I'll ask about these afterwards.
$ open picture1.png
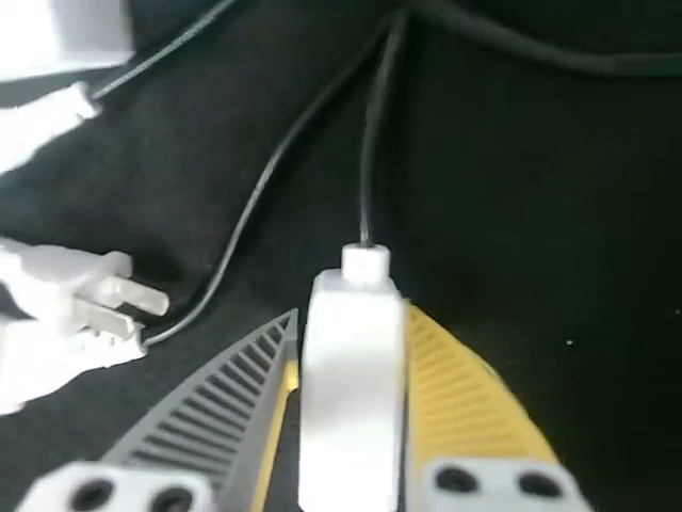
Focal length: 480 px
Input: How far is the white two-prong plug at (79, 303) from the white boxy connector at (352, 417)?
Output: Roughly 69 mm in a straight line.
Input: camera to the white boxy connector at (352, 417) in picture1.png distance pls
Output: I'd say 107 mm.
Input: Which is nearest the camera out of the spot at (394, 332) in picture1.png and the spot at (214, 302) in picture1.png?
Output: The spot at (394, 332) in picture1.png, I think.
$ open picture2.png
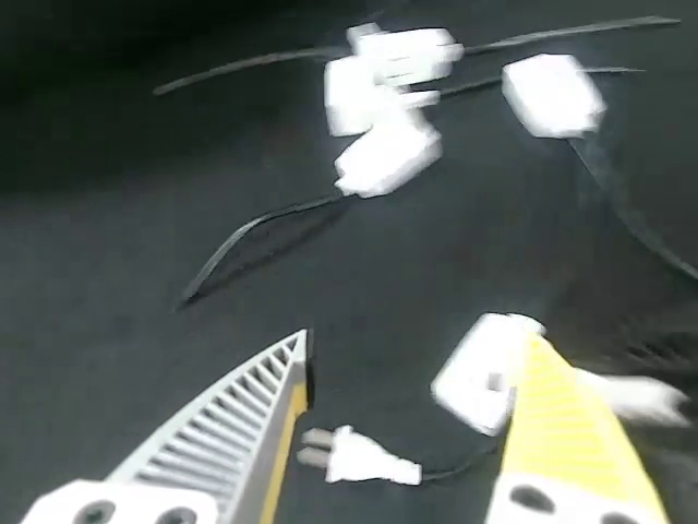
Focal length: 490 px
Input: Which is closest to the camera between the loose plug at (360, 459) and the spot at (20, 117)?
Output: Looks like the loose plug at (360, 459).
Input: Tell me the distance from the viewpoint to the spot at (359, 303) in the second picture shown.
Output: Its depth is about 258 mm.
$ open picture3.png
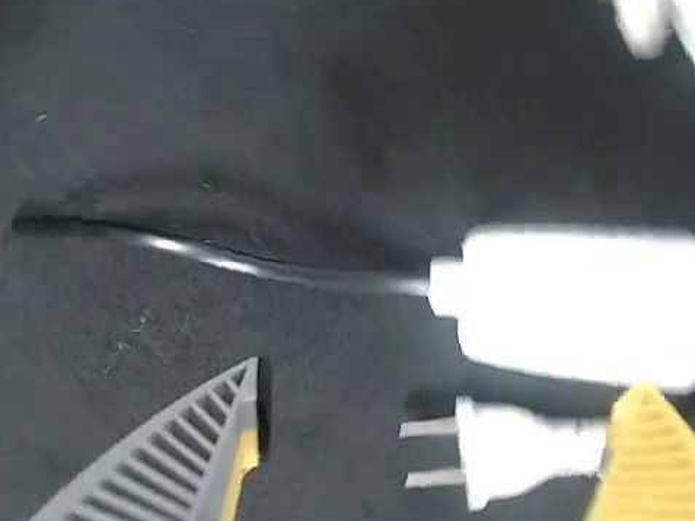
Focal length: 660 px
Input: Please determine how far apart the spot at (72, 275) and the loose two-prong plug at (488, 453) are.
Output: My estimate is 123 mm.
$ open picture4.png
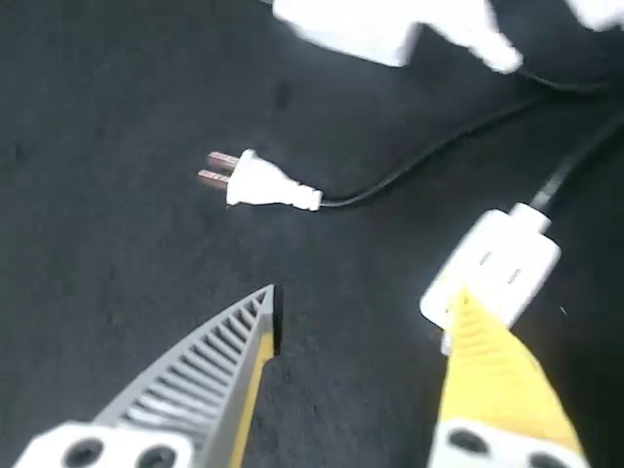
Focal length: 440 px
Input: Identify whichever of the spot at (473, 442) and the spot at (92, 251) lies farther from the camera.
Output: I think the spot at (92, 251).
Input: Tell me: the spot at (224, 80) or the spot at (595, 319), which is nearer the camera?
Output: That's the spot at (595, 319).
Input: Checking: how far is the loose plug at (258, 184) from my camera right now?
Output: The camera is 193 mm from the loose plug at (258, 184).
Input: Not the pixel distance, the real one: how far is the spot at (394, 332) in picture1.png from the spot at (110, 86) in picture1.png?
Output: Straight line: 87 mm.
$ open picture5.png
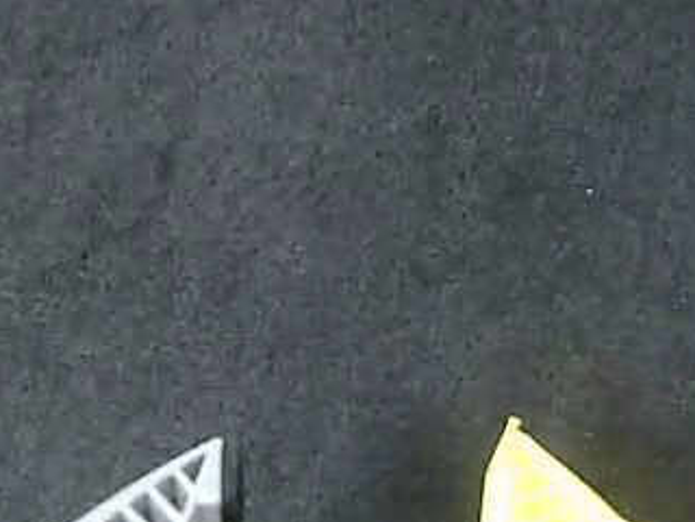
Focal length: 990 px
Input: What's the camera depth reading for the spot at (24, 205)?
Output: Depth: 170 mm.
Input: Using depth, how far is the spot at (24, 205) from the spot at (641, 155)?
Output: Approximately 103 mm.
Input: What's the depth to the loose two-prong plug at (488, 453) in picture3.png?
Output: Roughly 160 mm from the viewpoint.
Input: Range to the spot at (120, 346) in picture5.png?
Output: Its depth is about 162 mm.
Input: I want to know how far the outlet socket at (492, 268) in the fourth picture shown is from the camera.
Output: Somewhere near 173 mm.
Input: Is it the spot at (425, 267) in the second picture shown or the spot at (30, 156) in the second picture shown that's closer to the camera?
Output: The spot at (425, 267) in the second picture shown sits closer.
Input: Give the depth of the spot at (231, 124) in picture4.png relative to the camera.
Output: It's roughly 206 mm from the lens.
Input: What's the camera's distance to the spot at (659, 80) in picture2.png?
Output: It's roughly 279 mm from the lens.
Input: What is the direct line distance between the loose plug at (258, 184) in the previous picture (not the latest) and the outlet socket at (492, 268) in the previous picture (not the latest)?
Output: It comes to 101 mm.
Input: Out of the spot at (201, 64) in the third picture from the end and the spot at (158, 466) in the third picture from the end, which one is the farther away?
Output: The spot at (201, 64) in the third picture from the end sits farther back.
